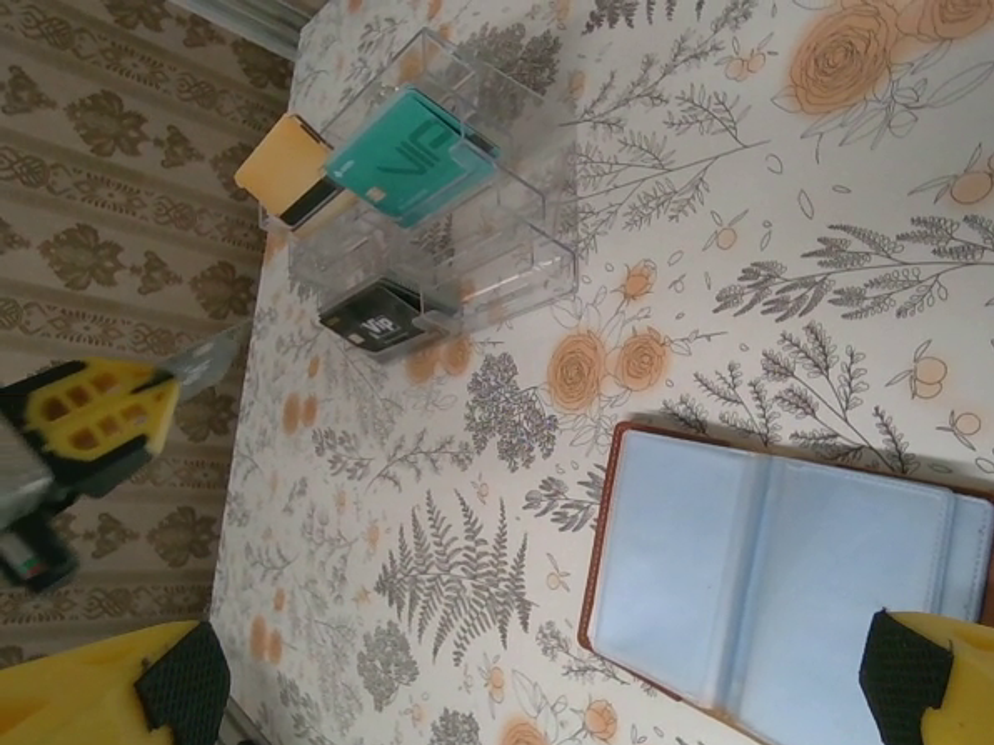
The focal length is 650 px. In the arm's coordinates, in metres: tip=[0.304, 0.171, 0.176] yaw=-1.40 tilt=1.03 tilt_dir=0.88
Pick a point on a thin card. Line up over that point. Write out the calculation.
Thin card: at (209, 354)
Where the gripper would land: (921, 606)
Gap right in the image ≈ -0.296 m
Gap up in the image ≈ 0.132 m
Image right, in the arm's axes = (cos(yaw), sin(yaw)) = (cos(-1.40), sin(-1.40)) = (0.170, -0.985)
Image up, in the arm's axes = (-sin(yaw), cos(yaw)) = (0.985, 0.170)
Move = gap right · image right + gap up · image up = -0.296 · (0.170, -0.985) + 0.132 · (0.985, 0.170) = (0.080, 0.314) m
Target = tip + move = (0.304, 0.171) + (0.080, 0.314) = (0.384, 0.485) m
Length of the move = √(0.080² + 0.314²) = 0.324 m
Lined up already (within 0.02 m)? 0.324 ≥ 0.02, so no
